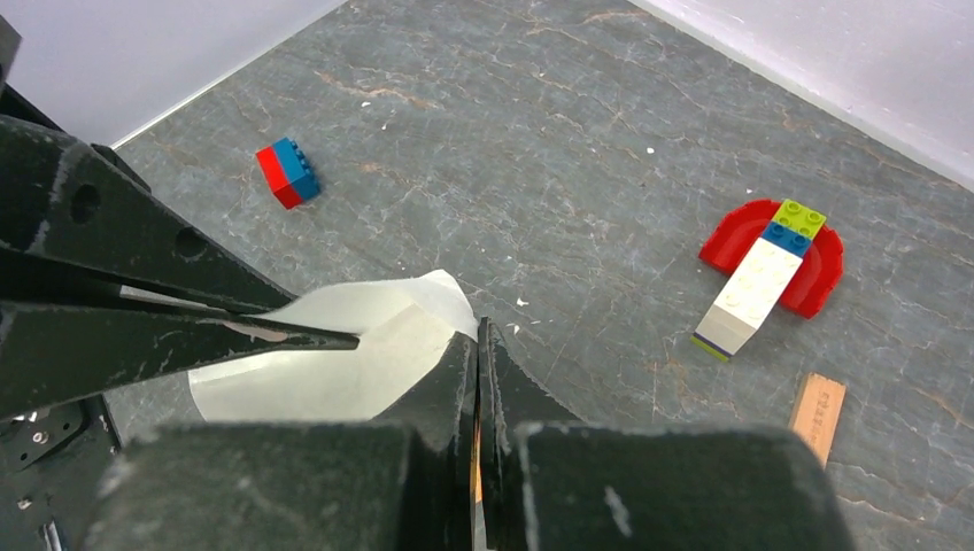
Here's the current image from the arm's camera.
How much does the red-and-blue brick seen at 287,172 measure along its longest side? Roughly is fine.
Roughly 70 millimetres.
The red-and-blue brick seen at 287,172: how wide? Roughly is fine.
47 millimetres, roughly.
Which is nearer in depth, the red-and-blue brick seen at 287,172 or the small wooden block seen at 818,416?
Going with the small wooden block.
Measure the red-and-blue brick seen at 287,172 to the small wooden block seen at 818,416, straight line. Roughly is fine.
Looks like 509 millimetres.
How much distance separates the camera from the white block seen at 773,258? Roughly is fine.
Its depth is about 340 millimetres.
